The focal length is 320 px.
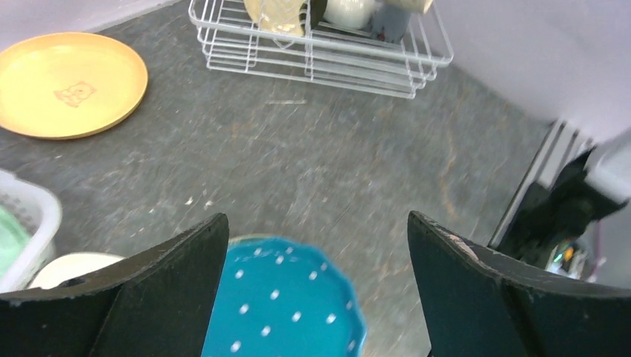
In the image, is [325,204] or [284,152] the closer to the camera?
[325,204]

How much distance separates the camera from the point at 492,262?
0.086 metres

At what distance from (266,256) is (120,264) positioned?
296 mm

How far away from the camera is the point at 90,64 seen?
486 mm

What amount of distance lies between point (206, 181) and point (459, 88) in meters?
0.530

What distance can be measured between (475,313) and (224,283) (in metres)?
0.320

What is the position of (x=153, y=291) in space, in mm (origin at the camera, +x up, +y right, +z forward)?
(-28, -42, 81)

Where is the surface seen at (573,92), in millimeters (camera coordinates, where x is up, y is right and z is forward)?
(172, 499, 628)

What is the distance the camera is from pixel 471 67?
70.4cm

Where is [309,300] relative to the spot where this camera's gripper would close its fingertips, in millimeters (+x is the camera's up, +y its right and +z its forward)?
(-116, -11, 210)

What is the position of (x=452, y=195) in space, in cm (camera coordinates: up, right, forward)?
(-2.7, 21.1, 51.6)

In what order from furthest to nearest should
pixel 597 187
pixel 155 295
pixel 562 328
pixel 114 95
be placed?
pixel 114 95
pixel 597 187
pixel 155 295
pixel 562 328

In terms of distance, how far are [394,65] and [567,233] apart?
16.44 inches

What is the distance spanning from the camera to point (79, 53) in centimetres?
48.7

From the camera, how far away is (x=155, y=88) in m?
0.501

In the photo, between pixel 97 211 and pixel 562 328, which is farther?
pixel 97 211

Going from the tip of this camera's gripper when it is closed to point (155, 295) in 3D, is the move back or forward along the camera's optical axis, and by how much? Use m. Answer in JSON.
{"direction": "back", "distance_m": 0.067}

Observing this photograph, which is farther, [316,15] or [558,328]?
[316,15]

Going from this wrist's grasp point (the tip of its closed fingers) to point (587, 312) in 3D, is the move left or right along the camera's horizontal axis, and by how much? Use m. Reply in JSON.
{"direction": "right", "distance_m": 0.043}

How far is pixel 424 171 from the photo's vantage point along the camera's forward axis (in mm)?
529

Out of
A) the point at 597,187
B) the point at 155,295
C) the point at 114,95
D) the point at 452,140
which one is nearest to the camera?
the point at 155,295

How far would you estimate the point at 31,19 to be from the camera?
486mm

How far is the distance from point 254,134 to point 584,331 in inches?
18.77

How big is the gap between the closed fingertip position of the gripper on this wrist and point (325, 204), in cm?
31.3

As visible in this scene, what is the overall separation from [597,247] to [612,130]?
10.43 inches

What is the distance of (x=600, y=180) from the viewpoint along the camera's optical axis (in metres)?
0.374

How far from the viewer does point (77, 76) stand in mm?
474
